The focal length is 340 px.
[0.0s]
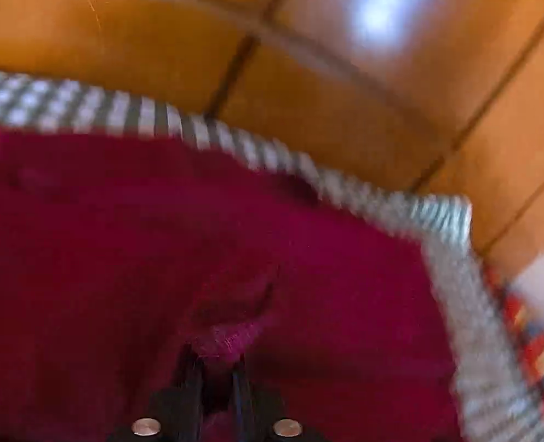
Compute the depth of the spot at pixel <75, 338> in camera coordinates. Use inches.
4.9 inches
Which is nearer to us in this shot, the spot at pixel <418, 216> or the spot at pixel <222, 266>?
the spot at pixel <222, 266>
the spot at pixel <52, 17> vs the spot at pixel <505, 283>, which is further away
the spot at pixel <505, 283>
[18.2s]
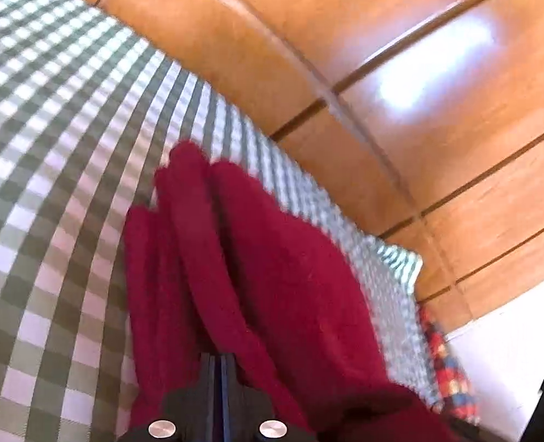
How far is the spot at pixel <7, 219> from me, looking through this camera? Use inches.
6.2 inches
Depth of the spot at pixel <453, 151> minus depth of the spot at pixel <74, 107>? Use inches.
18.2 inches
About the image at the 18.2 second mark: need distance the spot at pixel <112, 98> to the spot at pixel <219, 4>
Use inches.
11.8 inches
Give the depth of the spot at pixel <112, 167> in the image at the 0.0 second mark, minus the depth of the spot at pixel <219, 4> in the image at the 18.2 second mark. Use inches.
-10.5 inches
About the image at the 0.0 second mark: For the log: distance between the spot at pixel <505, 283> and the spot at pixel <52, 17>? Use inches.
36.1 inches
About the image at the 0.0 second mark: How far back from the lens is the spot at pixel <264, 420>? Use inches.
3.1 inches
